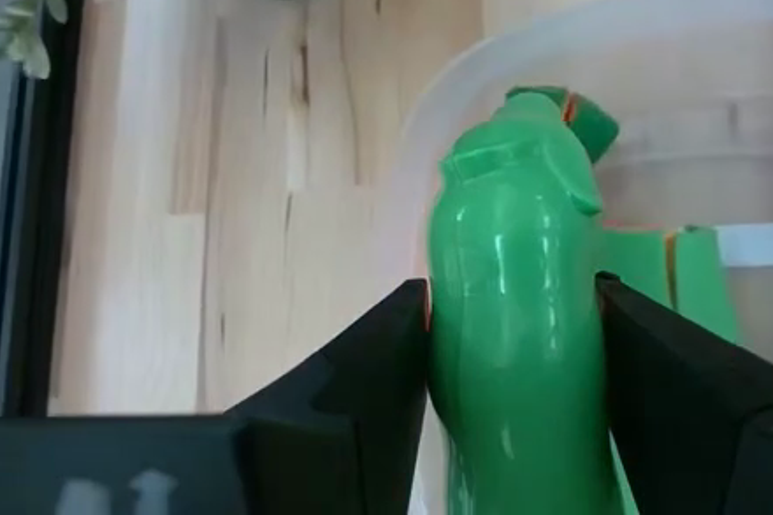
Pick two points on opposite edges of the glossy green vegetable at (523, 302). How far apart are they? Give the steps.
Physical size ~ 2.5 cm
Endpoints: (432, 307), (597, 299)
Size in the image = sqrt((597 - 432)**2 + (307 - 299)**2) = 165 px
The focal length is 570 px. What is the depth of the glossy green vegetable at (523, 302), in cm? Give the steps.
Distance = focal length * physical size / size in the image = 570 * 2.5 / 165 = 8.6 cm
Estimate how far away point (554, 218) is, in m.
0.085
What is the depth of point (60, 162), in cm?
28.9
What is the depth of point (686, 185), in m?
0.173
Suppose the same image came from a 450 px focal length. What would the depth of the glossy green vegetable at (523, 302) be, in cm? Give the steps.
Distance = focal length * physical size / size in the image = 450 * 2.5 / 165 = 6.8 cm
